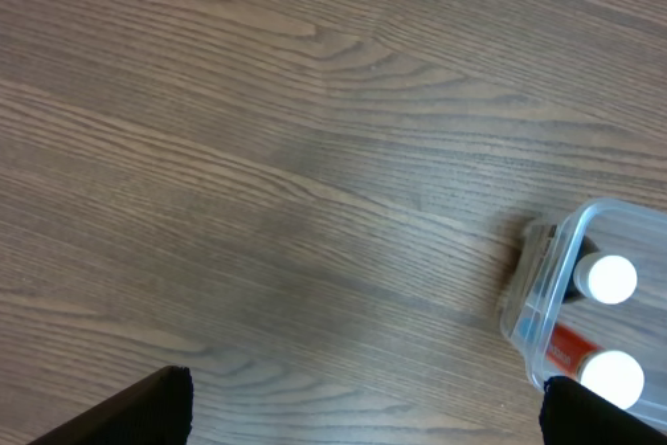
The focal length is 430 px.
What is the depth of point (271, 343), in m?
0.367
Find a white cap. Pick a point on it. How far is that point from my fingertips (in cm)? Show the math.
Where the fingertips would meet: at (361, 391), depth: about 9.5 cm
White cap: at (612, 378), depth: about 23.3 cm
Forward = object depth - fingertip depth = 23.3 - 9.5 = 13.8 cm
Right of the fingertips: about 13.5 cm
Down from the fingertips: about 4.2 cm
Straight-line distance = sqrt(forward^2 + right^2 + down^2) = sqrt(13.8^2 + 13.5^2 + 4.2^2) = 19.8 cm
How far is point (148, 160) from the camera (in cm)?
35.6
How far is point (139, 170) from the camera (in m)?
0.357
